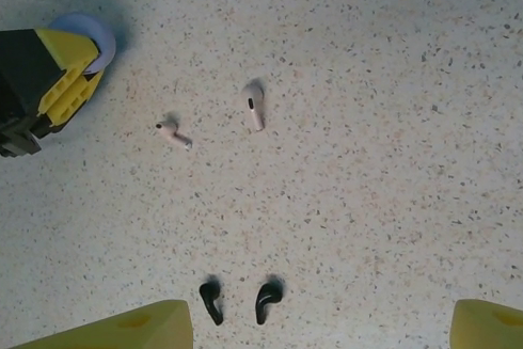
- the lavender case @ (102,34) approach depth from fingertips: 27.6 centimeters
